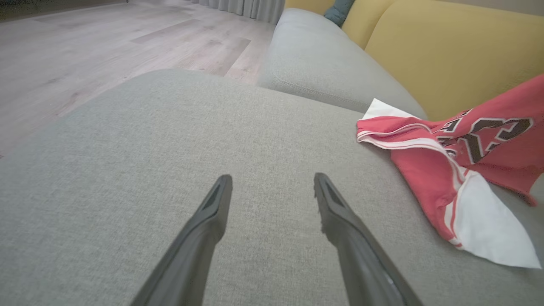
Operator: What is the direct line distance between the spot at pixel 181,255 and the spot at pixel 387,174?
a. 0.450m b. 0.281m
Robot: b. 0.281m
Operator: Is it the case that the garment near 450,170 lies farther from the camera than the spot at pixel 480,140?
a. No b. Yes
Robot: a. No
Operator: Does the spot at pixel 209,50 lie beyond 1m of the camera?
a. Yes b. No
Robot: a. Yes
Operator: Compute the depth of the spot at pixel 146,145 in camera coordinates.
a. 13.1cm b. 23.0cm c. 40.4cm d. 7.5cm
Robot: b. 23.0cm
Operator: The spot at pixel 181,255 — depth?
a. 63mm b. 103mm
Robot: a. 63mm
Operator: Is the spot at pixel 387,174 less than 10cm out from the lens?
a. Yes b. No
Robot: b. No
